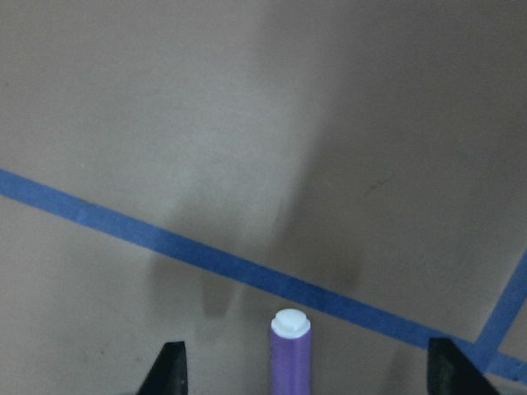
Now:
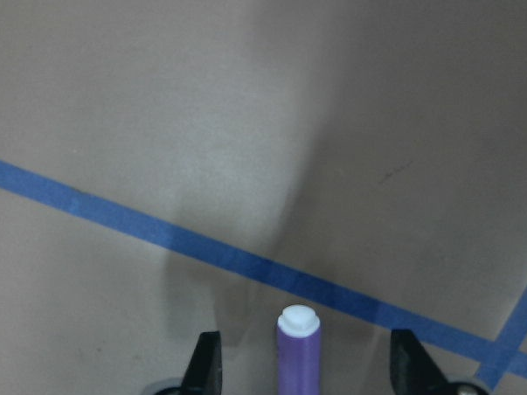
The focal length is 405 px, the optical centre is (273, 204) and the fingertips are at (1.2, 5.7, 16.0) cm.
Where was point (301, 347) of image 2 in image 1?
[293, 349]
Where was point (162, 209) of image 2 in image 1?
[163, 218]
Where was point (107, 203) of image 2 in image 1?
[112, 213]
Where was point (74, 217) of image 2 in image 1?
[81, 226]
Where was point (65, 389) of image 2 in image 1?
[69, 390]
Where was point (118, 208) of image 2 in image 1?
[122, 218]
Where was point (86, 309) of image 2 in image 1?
[90, 314]
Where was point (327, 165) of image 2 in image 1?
[316, 178]
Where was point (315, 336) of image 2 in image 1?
[306, 337]
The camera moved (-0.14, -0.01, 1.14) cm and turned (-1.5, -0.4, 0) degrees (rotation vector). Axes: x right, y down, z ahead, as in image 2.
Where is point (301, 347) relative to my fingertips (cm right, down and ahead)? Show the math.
Same point in image 1: (293, 349)
Lens distortion: small
Corrected for the turn = (293, 349) rotated by (1.5, 0.4, 0) degrees = (296, 337)
Parallax in y = 337 − 347 = -10 px
Pixels from centre = 337 − 204 = 133 px
Depth = (focal length × move down − pixels from centre × move ahead) / parallax = (405 × (-0.01) − 133 × 1.14) / (-10) = (-4.05 − 151.62) / (-10) = -155.67 / (-10) = 15.6 cm
Right of the camera = (x − centre x) × depth / focal length = (301 − 273) × 15.6 / 405 = 1.1 cm
Down from the camera = (y − centre y) × depth / focal length = (347 − 204) × 15.6 / 405 = 5.5 cm
Offset = (right, down, depth) − fingertips = (1.1, 5.5, 15.6) − (1.2, 5.7, 16.0) = (-0.1, -0.2, -0.4) cm
Between the fingers? yes
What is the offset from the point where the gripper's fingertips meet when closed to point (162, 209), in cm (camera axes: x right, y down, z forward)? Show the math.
Same point in image 1: (163, 218)
Lens distortion: small
Corrected for the turn = (163, 218) rotated by (1.5, 0.4, 0) degrees = (166, 207)
Parallax in x = 166 − 162 = 4 px, too small to triangulate
Depth ≈ 14.6 cm
Right of the camera = (x − centre x) × depth / focal length = (162 − 273) × 14.6 / 405 = -4.0 cm
Down from the camera = (y − centre y) × depth / focal length = (209 − 204) × 14.6 / 405 = 0.2 cm
Offset = (right, down, depth) − fingertips = (-4.0, 0.2, 14.6) − (1.2, 5.7, 16.0) = (-5.2, -5.5, -1.4) cm
Between the fingers? no
